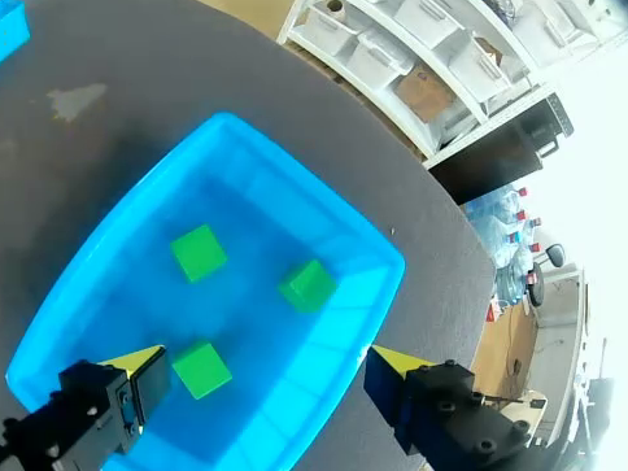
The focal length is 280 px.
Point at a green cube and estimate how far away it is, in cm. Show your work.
Pixel: (197, 251)
Edge pixels: (188, 234), (210, 272)
Span in pixels = √((210 − 188)² + (272 − 234)²) = 44 px
True span ≈ 2.9 cm
Depth = focal length × true span ÷ span in pixels = 280 × 2.9 ÷ 44 = 18.5 cm
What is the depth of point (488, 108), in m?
0.86
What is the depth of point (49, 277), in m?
0.17
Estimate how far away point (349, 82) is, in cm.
129.5
